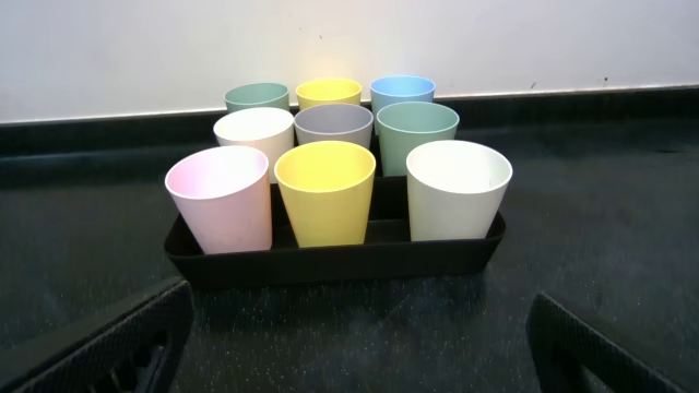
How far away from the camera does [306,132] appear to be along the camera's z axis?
332 millimetres

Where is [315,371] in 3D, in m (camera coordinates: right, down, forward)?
(-0.017, 0.113, 0.228)

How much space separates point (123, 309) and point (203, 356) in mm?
191

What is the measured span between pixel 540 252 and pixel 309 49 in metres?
0.366

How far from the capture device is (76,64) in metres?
0.471

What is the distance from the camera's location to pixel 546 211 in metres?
0.356

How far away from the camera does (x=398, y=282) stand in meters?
0.288

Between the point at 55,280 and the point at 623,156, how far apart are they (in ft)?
2.048

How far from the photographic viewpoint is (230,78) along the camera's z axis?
48.9 centimetres

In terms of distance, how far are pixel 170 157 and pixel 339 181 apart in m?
0.304

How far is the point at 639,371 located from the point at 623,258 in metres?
0.299

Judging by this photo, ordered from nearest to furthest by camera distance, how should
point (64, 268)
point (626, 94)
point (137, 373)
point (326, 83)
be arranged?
point (137, 373) < point (64, 268) < point (326, 83) < point (626, 94)

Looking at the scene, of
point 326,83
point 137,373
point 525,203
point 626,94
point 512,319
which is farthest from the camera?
point 626,94

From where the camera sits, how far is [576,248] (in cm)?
30.9

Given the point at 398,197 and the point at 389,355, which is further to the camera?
the point at 398,197

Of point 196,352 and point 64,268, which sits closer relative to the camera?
point 196,352

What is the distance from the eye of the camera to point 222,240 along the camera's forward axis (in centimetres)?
27.1

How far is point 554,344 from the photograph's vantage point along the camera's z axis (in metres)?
0.086

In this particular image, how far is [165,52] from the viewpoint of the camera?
468 millimetres

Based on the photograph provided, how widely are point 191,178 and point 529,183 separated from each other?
0.350 meters

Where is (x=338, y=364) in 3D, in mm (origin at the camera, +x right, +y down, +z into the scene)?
(-2, 110, 232)

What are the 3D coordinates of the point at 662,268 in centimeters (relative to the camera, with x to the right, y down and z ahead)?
(26.1, 5.8, 28.6)
